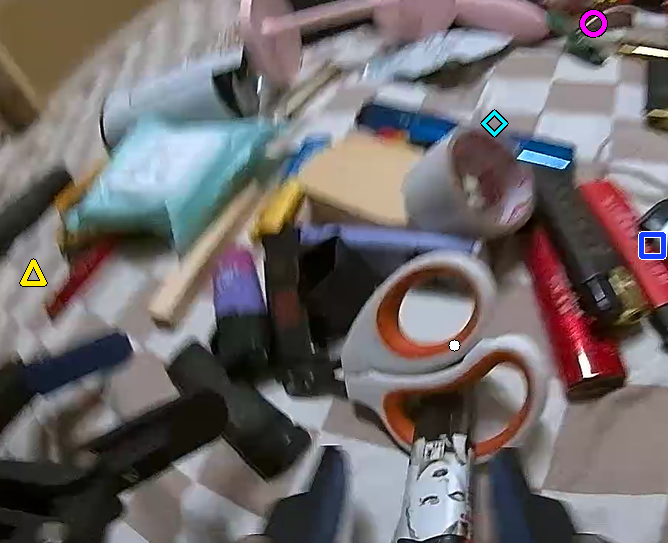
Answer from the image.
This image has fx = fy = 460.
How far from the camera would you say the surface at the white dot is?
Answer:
12.7 centimetres
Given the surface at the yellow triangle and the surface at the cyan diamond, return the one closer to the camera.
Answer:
the surface at the cyan diamond
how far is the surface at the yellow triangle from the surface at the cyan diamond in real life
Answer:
37.0 centimetres
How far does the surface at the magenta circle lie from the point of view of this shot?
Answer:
25.5 centimetres
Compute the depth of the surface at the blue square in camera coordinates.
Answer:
13.6 centimetres
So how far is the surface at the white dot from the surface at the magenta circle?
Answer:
27.7 centimetres
